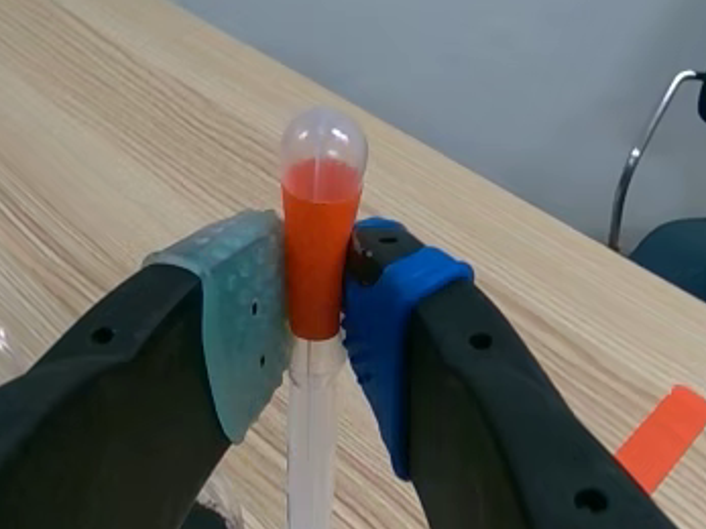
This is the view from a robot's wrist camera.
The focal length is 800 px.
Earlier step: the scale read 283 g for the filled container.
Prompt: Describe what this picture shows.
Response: A two-fingered gripper holds an upright clear plastic item with an orange band over a table, with a grey wall and part of a chair behind.

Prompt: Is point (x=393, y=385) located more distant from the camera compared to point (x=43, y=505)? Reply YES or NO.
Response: YES

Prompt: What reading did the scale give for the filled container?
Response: The scale read 283 g.

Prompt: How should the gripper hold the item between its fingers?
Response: Grip it gently, since squeezing hard could deform it or push out anything inside.

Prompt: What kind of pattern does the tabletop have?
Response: It has a light wood-grain pattern with streaky lines.

